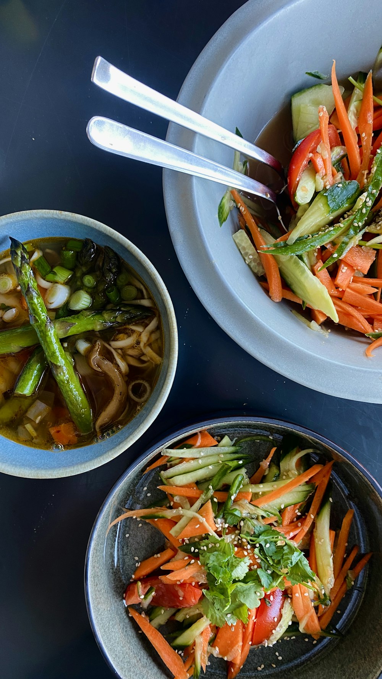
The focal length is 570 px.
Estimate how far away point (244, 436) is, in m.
0.403
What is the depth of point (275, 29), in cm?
33.0
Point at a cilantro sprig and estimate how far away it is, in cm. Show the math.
Location: (227, 583)
Edge pixels: (215, 538), (237, 618)
Apparent span = sqrt((237 - 215)^2 + (618 - 538)^2) = 83 px
Real span ≈ 5.3 cm
Distance from the camera = focal length * real span / apparent span = 570 * 5.3 / 83 = 36.4 cm
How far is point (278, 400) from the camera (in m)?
0.406
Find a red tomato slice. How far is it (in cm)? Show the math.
Location: (305, 157)
Edge pixels: (287, 189), (329, 125)
Apparent span = sqrt((329 - 287)^2 + (189 - 125)^2) = 77 px
Real span ≈ 4.7 cm
Distance from the camera = focal length * real span / apparent span = 570 * 4.7 / 77 = 34.8 cm
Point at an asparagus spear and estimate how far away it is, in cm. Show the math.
Location: (51, 341)
Edge pixels: (12, 238), (88, 432)
Apparent span = sqrt((88 - 12)^2 + (432 - 238)^2) = 208 px
Real span ≈ 13.2 cm
Distance from the camera = focal length * real span / apparent span = 570 * 13.2 / 208 = 36.2 cm
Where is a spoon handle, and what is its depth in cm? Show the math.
Location: (172, 110)
Edge pixels: (93, 68), (282, 168)
Apparent span = sqrt((282 - 93)^2 + (168 - 68)^2) = 214 px
Real span ≈ 11.1 cm
Distance from the camera = focal length * real span / apparent span = 570 * 11.1 / 214 = 29.6 cm
